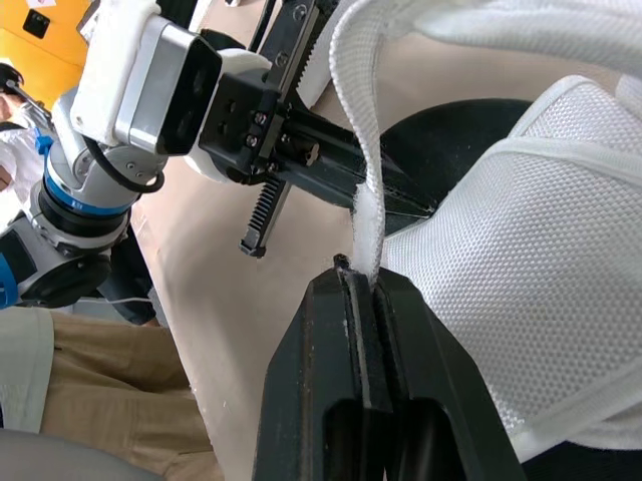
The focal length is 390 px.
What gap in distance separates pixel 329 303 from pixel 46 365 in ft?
2.47

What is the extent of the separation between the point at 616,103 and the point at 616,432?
0.302 ft

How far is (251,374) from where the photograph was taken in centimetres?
26.2

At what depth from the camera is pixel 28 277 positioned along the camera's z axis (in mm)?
272

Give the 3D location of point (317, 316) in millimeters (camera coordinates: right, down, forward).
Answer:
(-1, 13, 69)

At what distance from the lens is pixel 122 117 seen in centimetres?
13.1

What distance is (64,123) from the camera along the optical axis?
22.3 cm

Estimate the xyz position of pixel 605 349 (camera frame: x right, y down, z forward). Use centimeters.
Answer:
(6.6, 2.5, 9.0)

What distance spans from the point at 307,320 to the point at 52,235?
0.27 meters

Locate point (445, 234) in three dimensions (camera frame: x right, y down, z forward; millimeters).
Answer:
(43, -2, 138)

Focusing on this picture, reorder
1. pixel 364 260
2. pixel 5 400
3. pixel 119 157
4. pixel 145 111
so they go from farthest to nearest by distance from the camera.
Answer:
pixel 5 400, pixel 119 157, pixel 145 111, pixel 364 260

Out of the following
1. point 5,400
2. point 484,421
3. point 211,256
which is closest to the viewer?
point 484,421

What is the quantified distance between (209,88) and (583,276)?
14.1cm

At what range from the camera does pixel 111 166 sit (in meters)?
0.22

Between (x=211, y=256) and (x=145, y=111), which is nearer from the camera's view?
(x=145, y=111)

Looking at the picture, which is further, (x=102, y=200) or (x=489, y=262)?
(x=102, y=200)

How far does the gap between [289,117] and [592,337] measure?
0.440ft

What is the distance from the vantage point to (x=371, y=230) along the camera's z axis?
0.09 meters

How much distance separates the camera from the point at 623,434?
93 millimetres

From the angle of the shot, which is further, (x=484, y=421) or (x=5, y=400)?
(x=5, y=400)

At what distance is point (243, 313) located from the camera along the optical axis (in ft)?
0.94

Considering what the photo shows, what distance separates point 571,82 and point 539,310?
0.275 feet

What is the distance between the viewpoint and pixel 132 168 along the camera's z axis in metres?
0.23
